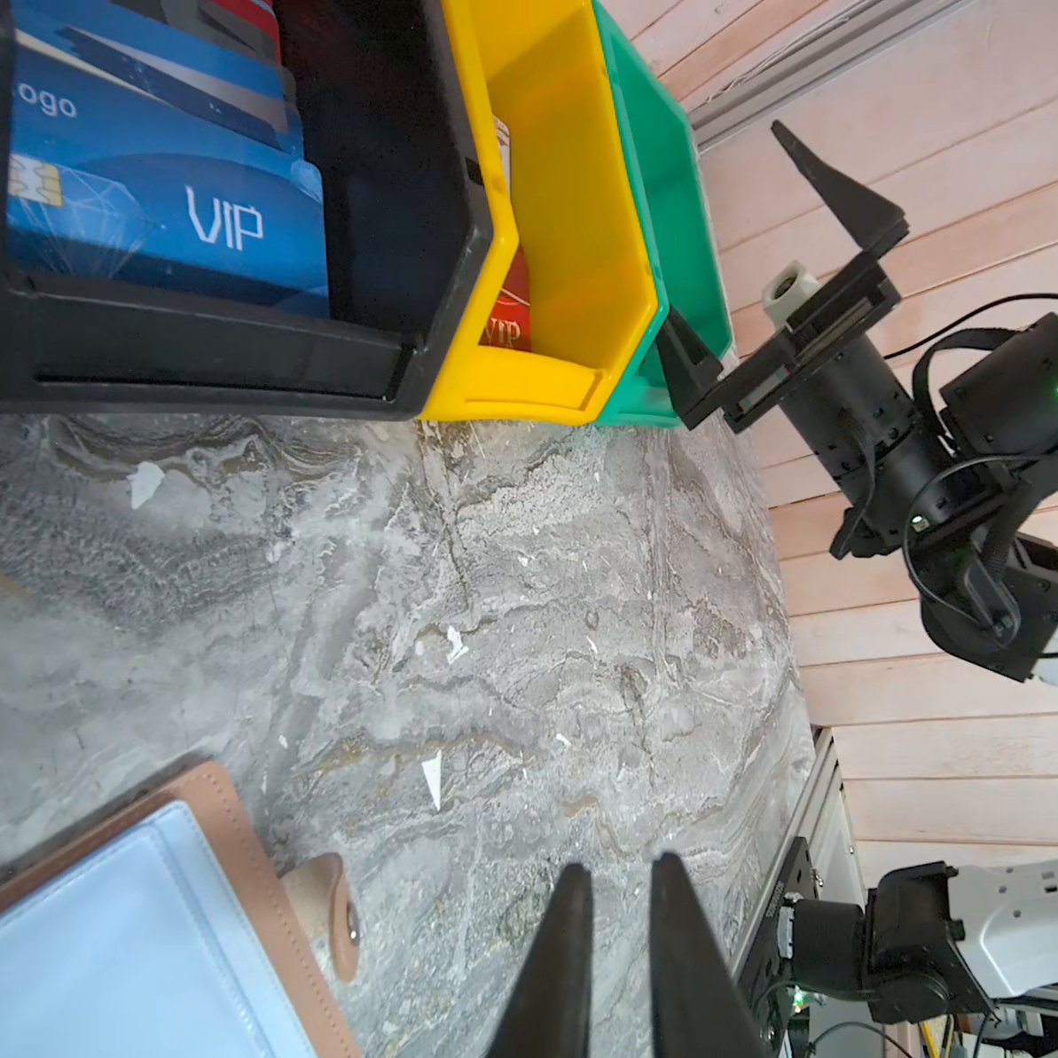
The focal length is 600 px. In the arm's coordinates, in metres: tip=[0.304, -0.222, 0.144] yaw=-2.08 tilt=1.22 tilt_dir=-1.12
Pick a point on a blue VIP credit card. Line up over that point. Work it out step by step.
Blue VIP credit card: at (144, 193)
Spot straight below the gripper: (210, 872)
Gap right in the image ~ -0.065 m
Gap up in the image ~ 0.153 m
Image right, in the arm's axes = (cos(yaw), sin(yaw)) = (cos(-2.08), sin(-2.08)) = (-0.487, -0.873)
Image up, in the arm's axes = (-sin(yaw), cos(yaw)) = (0.873, -0.487)
Move = gap right * image right + gap up * image up = -0.065 * (-0.487, -0.873) + 0.153 * (0.873, -0.487) = (0.165, -0.018) m
Target = tip + move = (0.304, -0.222) + (0.165, -0.018) = (0.469, -0.240) m
Distance to move = sqrt(0.165**2 + (-0.018)**2) = 0.166 m
Lined up to begin with (within 0.02 m)? 0.166 >= 0.02, so no
